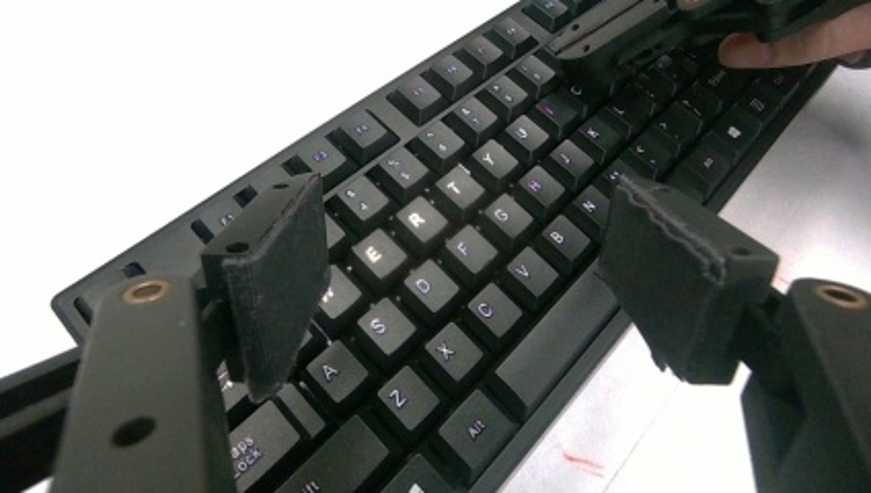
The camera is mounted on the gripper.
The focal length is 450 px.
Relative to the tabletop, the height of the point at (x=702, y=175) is 1.6 centimetres.
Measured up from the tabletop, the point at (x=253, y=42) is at 0.0 centimetres.
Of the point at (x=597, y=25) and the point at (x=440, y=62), the point at (x=440, y=62) is lower.
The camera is 14.9 centimetres above the tabletop.
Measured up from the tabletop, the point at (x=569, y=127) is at 1.5 centimetres.
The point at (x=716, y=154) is 1.7 centimetres above the tabletop.
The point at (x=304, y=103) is 0.0 centimetres above the tabletop.
